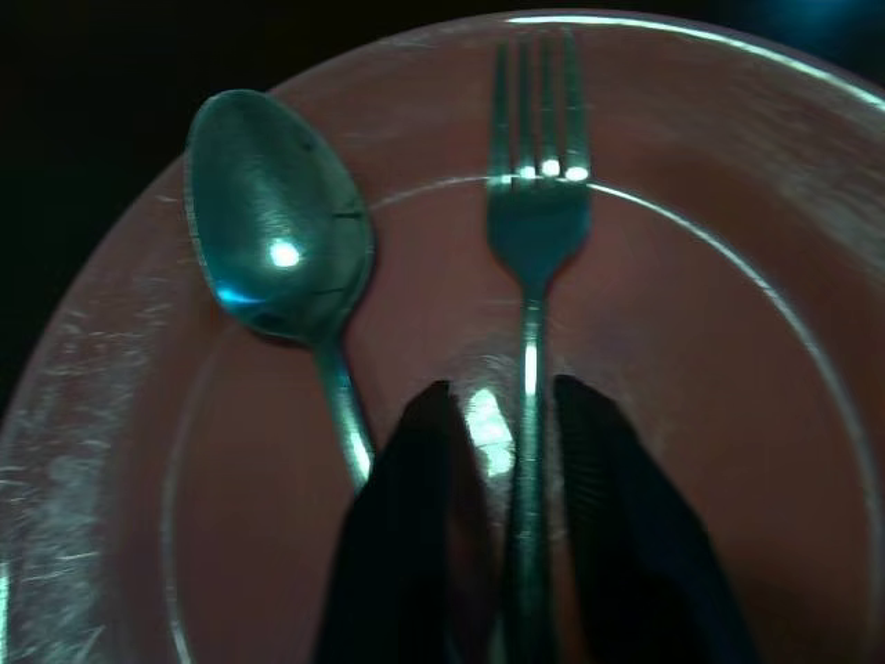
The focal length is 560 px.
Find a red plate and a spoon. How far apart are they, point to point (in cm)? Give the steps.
Red plate: pixel (721, 300), depth ~ 10.3 cm
Spoon: pixel (281, 231), depth ~ 11.3 cm
Gap across the image ~ 8.5 cm
Depth gap = 11.3 - 10.3 = 1.0 cm
Distance = sqrt(gap across the image**2 + depth gap**2) = sqrt(8.5**2 + 1.0**2) = 8.6 cm
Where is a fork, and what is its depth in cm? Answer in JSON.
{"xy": [539, 172], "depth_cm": 11.0}
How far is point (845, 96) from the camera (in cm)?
8.7
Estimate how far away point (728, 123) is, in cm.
10.4
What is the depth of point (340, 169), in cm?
11.7
